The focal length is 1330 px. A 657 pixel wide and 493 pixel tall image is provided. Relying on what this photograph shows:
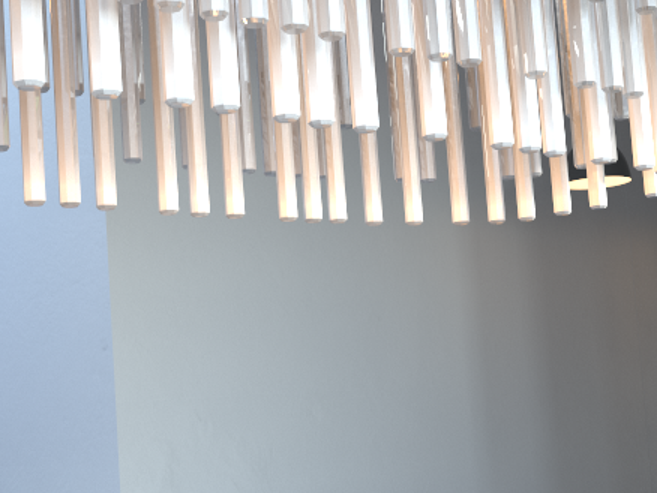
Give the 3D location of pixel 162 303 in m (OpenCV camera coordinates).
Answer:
(-0.56, 0.20, 4.57)

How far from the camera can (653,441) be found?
6815 millimetres

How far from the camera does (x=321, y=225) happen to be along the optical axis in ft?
17.1

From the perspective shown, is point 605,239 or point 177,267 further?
point 605,239

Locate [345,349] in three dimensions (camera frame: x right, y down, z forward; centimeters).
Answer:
(7, 41, 520)

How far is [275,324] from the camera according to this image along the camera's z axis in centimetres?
494

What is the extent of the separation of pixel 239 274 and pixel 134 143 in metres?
4.02

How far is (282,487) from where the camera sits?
4.85 metres

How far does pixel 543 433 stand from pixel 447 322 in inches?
32.8

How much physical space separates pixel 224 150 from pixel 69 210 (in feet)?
12.5

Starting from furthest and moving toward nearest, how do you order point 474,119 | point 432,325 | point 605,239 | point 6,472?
point 605,239, point 432,325, point 6,472, point 474,119

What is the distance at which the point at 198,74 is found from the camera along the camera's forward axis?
85 cm

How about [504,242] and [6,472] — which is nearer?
[6,472]

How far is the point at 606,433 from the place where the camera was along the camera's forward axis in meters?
6.50

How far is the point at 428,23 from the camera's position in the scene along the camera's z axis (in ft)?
2.08

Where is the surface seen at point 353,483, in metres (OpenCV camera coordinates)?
(0.10, 0.92, 5.13)

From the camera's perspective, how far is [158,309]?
4.55 m

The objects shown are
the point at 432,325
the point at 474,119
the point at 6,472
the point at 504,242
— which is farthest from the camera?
the point at 504,242

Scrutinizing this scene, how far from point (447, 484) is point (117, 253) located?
6.20ft

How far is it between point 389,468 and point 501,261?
1245 mm

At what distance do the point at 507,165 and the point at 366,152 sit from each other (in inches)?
4.5

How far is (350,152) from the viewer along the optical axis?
5.38 meters
